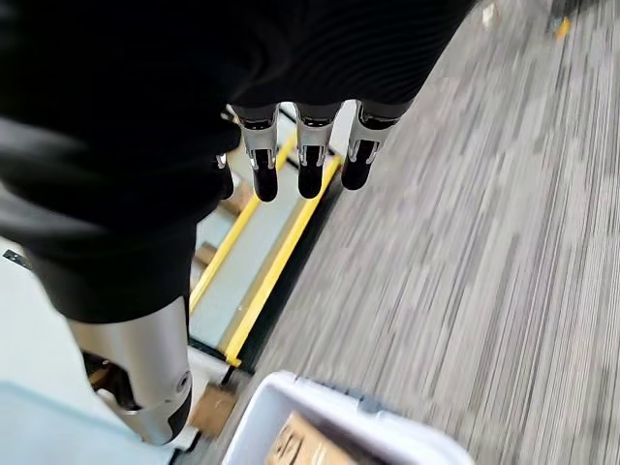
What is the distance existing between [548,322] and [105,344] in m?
0.718

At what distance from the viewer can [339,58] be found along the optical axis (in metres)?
0.070

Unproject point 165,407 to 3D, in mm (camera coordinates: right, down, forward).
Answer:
(-39, 47, 91)

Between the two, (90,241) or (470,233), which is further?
(470,233)

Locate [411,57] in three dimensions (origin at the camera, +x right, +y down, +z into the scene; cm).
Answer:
(2.7, -4.5, 7.2)

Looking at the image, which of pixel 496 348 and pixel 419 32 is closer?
pixel 419 32

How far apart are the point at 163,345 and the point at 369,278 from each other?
1.040 m

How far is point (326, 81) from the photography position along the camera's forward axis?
0.076 m

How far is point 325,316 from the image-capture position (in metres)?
1.177

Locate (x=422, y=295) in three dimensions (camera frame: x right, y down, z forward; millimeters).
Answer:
(351, 133, 842)

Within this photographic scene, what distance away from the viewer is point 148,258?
6.3 centimetres

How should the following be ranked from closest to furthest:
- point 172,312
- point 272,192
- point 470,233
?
point 172,312, point 272,192, point 470,233

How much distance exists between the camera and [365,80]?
0.254 feet

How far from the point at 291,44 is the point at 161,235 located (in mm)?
46

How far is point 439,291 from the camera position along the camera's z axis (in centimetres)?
80.6

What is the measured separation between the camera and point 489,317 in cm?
66.0

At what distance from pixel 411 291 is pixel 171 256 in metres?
0.905

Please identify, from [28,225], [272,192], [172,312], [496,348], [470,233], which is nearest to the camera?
[28,225]

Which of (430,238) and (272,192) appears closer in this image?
(272,192)

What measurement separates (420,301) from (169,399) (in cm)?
84.5

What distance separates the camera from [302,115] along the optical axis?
0.444ft

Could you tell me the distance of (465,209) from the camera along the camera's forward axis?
890 millimetres
